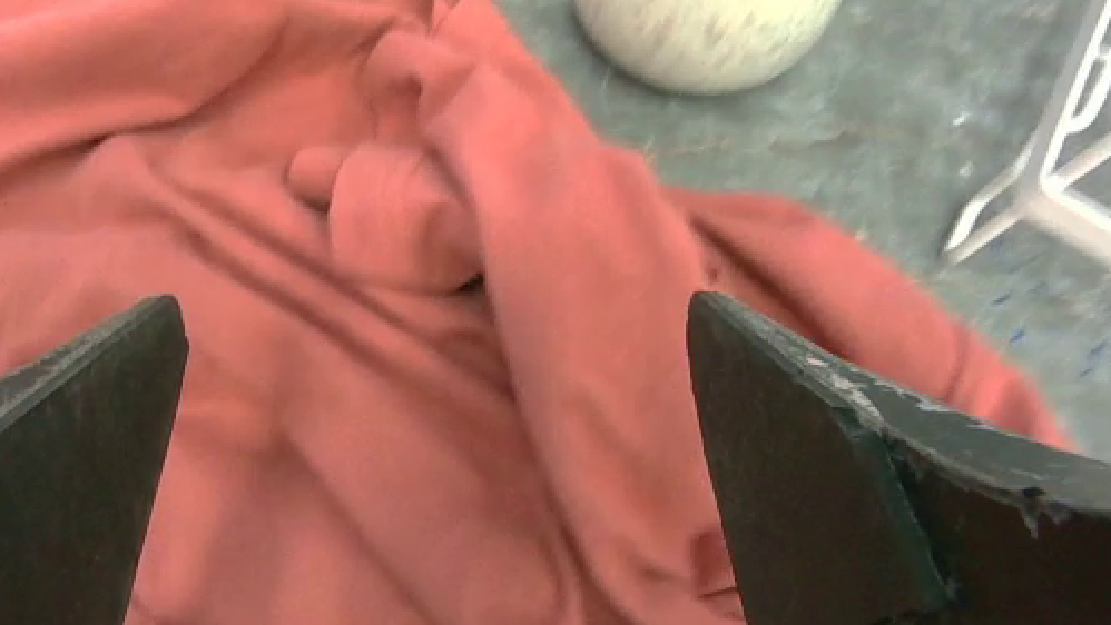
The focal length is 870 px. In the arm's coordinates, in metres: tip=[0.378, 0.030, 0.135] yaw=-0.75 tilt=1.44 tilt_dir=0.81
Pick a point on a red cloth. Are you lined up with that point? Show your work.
Red cloth: pixel (435, 523)
Where the gripper would land if lowered vertically: (405, 439)
Gap right in the picture: about 0.007 m
Gap up in the picture: about -0.019 m
Picture right, in the arm's axes = (cos(yaw), sin(yaw)) = (cos(-0.75), sin(-0.75)) = (0.732, -0.682)
Picture up, in the arm's axes = (-sin(yaw), cos(yaw)) = (0.682, 0.732)
Move = gap right * picture right + gap up * picture up = 0.007 * (0.732, -0.682) + (-0.019) * (0.682, 0.732) = (-0.008, -0.019) m
Goal = tip + move = (0.378, 0.030) + (-0.008, -0.019) = (0.370, 0.011) m
Length of the move = sqrt((-0.008)^2 + (-0.019)^2) = 0.021 m
Lined up (within 0.02 m)? 0.021 >= 0.02, so no
